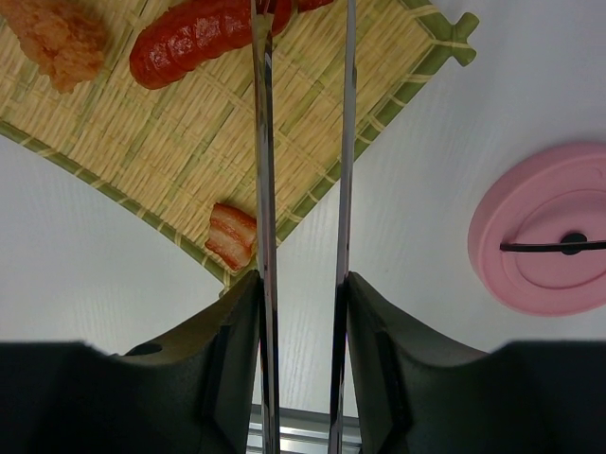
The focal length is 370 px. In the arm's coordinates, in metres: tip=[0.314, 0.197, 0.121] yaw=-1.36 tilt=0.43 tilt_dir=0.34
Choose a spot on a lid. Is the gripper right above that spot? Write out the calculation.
Lid: pixel (549, 232)
Going straight down, the gripper lands at: (313, 193)
Gap right in the image ≈ 0.154 m
Gap up in the image ≈ -0.024 m
Image right, in the arm's axes = (cos(yaw), sin(yaw)) = (cos(-1.36), sin(-1.36)) = (0.209, -0.978)
Image up, in the arm's axes = (-sin(yaw), cos(yaw)) = (0.978, 0.209)
Move = gap right × image right + gap up × image up = 0.154 × (0.209, -0.978) + (-0.024) × (0.978, 0.209) = (0.009, -0.156) m
Target = tip + move = (0.314, 0.197) + (0.009, -0.156) = (0.323, 0.041) m
Length of the move = √(0.009² + (-0.156)²) = 0.156 m
Lined up (within 0.02 m)? 0.156 ≥ 0.02, so no
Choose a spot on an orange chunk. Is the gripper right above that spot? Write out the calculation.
Orange chunk: pixel (62, 43)
Going straight down, the gripper lands at: (313, 193)
Gap right in the image ≈ -0.121 m
Gap up in the image ≈ 0.089 m
Image right, in the arm's axes = (cos(yaw), sin(yaw)) = (cos(-1.36), sin(-1.36)) = (0.209, -0.978)
Image up, in the arm's axes = (-sin(yaw), cos(yaw)) = (0.978, 0.209)
Move = gap right × image right + gap up × image up = -0.121 × (0.209, -0.978) + 0.089 × (0.978, 0.209) = (0.062, 0.137) m
Target = tip + move = (0.314, 0.197) + (0.062, 0.137) = (0.376, 0.334) m
Length of the move = √(0.062² + 0.137²) = 0.150 m
Lined up (within 0.02 m)? 0.150 ≥ 0.02, so no
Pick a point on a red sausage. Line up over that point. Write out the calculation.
Red sausage: pixel (204, 38)
Going straight down, the gripper lands at: (313, 193)
Gap right in the image ≈ -0.054 m
Gap up in the image ≈ 0.090 m
Image right, in the arm's axes = (cos(yaw), sin(yaw)) = (cos(-1.36), sin(-1.36)) = (0.209, -0.978)
Image up, in the arm's axes = (-sin(yaw), cos(yaw)) = (0.978, 0.209)
Move = gap right × image right + gap up × image up = -0.054 × (0.209, -0.978) + 0.090 × (0.978, 0.209) = (0.077, 0.072) m
Target = tip + move = (0.314, 0.197) + (0.077, 0.072) = (0.391, 0.269) m
Length of the move = √(0.077² + 0.072²) = 0.105 m
Lined up to begin with (within 0.02 m)? 0.105 ≥ 0.02, so no
